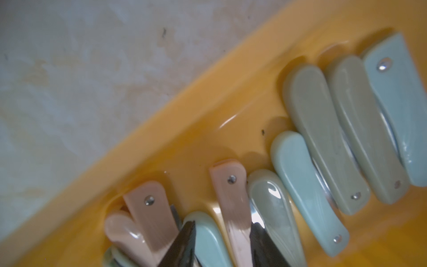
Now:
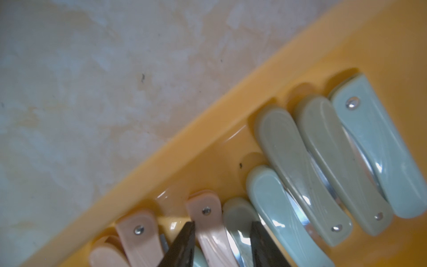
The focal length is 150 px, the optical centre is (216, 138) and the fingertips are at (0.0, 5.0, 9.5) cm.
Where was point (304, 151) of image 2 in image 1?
[333, 114]
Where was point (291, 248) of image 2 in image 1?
[311, 217]
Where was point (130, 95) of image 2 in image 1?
[149, 52]
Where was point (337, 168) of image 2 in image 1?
[361, 134]
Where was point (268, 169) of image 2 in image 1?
[294, 134]
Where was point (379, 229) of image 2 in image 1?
[395, 198]
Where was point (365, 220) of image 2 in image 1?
[384, 188]
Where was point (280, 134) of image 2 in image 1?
[308, 95]
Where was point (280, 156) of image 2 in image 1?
[308, 119]
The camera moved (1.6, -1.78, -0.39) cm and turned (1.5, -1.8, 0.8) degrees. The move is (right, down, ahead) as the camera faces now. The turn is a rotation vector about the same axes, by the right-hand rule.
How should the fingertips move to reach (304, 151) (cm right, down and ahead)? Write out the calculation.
In image 1: (333, 114)
Lens distortion: small
Without the rotation = (333, 114) rotated by (-1.5, 1.8, -0.8) degrees = (340, 116)
Disparity in x = 340 - 304 = 36 px
Pixels from centre = 340 - 216 = 124 px
Depth = (focal length × move right - pixels from centre × move ahead) / disparity = (150 × 1.6 - 124 × (-0.39)) / 36 = (240 - (-48.36)) / 36 = 288.36 / 36 = 8.0 cm
Right of the camera = (x - centre x) × depth / focal length = (304 - 216) × 8.0 / 150 = 4.7 cm
Down from the camera = (y - centre y) × depth / focal length = (151 - 138) × 8.0 / 150 = 0.7 cm
Offset = (right, down, depth) - fingertips = (4.7, 0.7, 8.0) - (0.0, 5.0, 9.5) = (4.7, -4.3, -1.5) cm
Between the fingers? no
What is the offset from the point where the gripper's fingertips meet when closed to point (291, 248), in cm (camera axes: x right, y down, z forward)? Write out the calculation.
In image 1: (311, 217)
Lens distortion: small
Without the rotation = (311, 217) rotated by (-1.5, 1.8, -0.8) degrees = (320, 222)
Disparity in x = 320 - 291 = 29 px
Pixels from centre = 320 - 216 = 104 px
Depth = (focal length × move right - pixels from centre × move ahead) / disparity = (150 × 1.6 - 104 × (-0.39)) / 29 = (240 - (-40.56)) / 29 = 280.56 / 29 = 9.7 cm
Right of the camera ≈ 4.8 cm
Down from the camera ≈ 6.7 cm
Offset = (right, down, depth) - fingertips = (4.8, 6.7, 9.7) - (0.0, 5.0, 9.5) = (4.8, 1.7, 0.2) cm
Between the fingers? maybe
